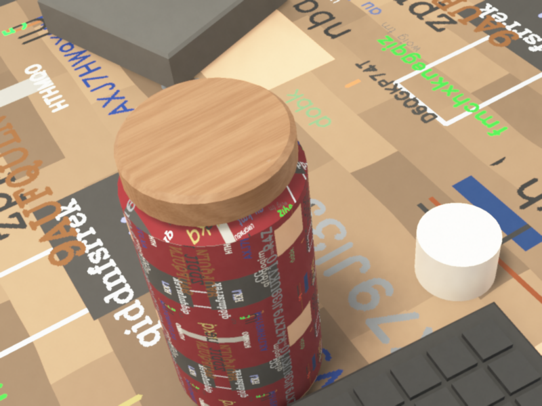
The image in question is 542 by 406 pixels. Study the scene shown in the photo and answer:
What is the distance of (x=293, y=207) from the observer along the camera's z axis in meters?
0.28

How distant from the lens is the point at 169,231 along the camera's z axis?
27.7 centimetres

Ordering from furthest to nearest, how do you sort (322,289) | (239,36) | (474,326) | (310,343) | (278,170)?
(239,36)
(322,289)
(474,326)
(310,343)
(278,170)

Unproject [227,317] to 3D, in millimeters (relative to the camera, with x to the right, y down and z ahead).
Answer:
(-16, 43, 305)

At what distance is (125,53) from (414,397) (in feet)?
1.00

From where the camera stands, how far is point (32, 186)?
1.594 ft

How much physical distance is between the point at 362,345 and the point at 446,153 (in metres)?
0.14

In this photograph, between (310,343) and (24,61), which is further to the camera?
(24,61)

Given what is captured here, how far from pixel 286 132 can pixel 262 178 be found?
2.2cm

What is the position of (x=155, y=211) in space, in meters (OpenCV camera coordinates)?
(-0.038, 0.003, 0.272)

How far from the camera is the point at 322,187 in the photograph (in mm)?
463

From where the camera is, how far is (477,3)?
57.0cm

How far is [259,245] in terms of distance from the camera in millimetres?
281

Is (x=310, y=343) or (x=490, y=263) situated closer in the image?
(x=310, y=343)

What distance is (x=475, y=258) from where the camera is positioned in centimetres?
38.5

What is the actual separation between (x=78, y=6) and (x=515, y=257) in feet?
1.10

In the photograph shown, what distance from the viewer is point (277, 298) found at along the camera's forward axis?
0.31m
